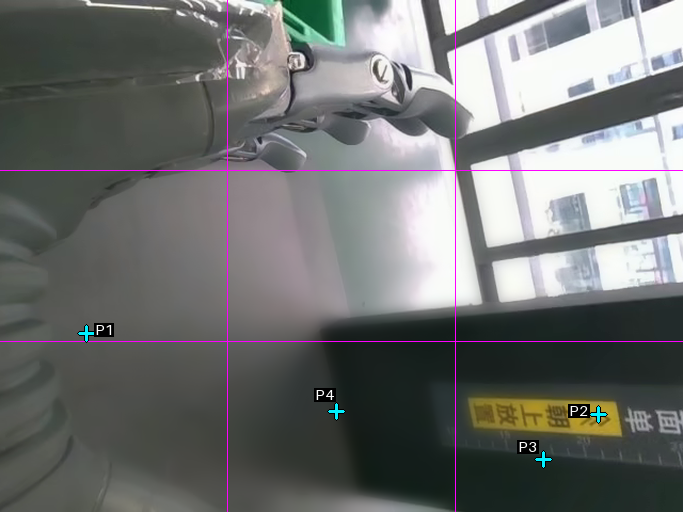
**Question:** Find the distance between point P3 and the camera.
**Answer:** 28.3 centimetres

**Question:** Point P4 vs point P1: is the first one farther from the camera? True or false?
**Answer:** True

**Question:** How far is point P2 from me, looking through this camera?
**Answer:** 25.9 centimetres

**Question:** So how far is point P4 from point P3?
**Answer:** 17.2 centimetres

